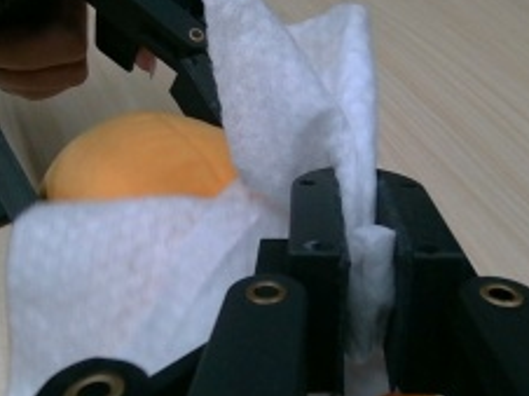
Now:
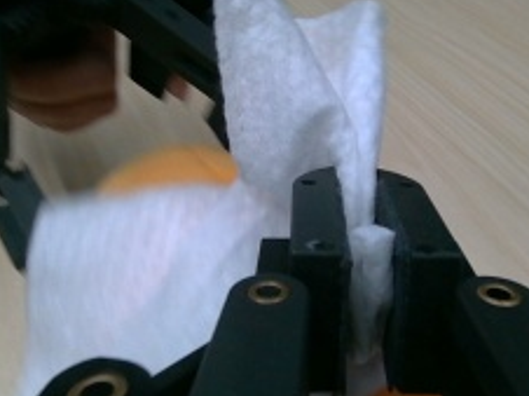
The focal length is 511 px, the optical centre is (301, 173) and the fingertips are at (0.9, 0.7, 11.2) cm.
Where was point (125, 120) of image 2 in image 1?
[91, 87]
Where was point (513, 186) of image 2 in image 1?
[468, 178]
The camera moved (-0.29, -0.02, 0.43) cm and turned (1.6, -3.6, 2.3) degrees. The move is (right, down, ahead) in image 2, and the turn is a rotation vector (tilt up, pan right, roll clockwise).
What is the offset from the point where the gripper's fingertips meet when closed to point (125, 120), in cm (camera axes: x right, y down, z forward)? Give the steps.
In image 1: (91, 87)
Lens distortion: small
Without the rotation = (91, 87) rotated by (-1.6, 3.6, -2.3) degrees = (126, 111)
Shift in y = 111 - 120 = -9 px, too small to triangulate
Depth ≈ 30.9 cm
Right of the camera = (x - centre x) × depth / focal length = (125 - 301) × 30.9 / 511 = -10.6 cm
Down from the camera = (y - centre y) × depth / focal length = (120 - 173) × 30.9 / 511 = -3.2 cm
From the fingertips = (right, down, depth) - fingertips = (-10.6, -3.2, 30.9) - (0.9, 0.7, 11.2) = (-11.5, -3.9, 19.7) cm
Between the fingers? no
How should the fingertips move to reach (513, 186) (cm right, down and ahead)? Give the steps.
In image 1: (468, 178)
Lens distortion: small
Without the rotation = (468, 178) rotated by (-1.6, 3.6, -2.3) degrees = (505, 185)
Shift in x = 505 - 513 = -8 px, too small to triangulate
Depth ≈ 27.9 cm
Right of the camera = (x - centre x) × depth / focal length = (513 - 301) × 27.9 / 511 = 11.6 cm
Down from the camera = (y - centre y) × depth / focal length = (186 - 173) × 27.9 / 511 = 0.7 cm
From the fingertips = (right, down, depth) - fingertips = (11.6, 0.7, 27.9) - (0.9, 0.7, 11.2) = (10.7, 0.0, 16.7) cm
Between the fingers? no
